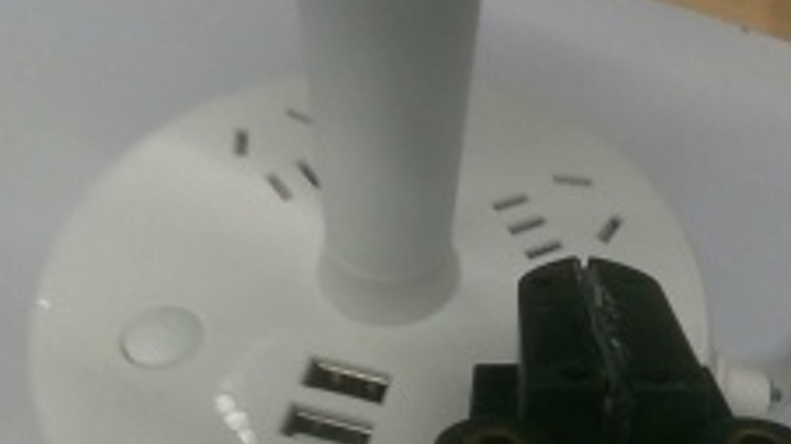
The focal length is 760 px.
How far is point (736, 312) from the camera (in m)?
0.179
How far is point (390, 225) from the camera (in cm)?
11.4
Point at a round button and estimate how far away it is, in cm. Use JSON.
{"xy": [159, 337], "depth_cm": 12.1}
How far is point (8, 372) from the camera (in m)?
0.146
